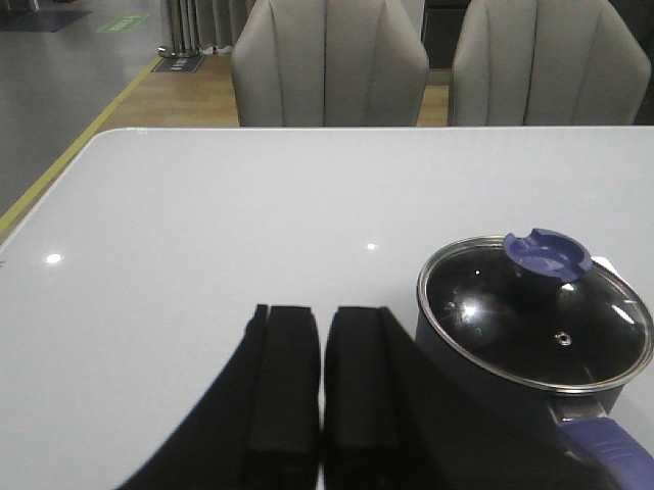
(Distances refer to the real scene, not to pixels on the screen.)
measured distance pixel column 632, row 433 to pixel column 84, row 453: 420 mm
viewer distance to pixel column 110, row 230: 622 mm
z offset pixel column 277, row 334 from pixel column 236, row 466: 38 mm
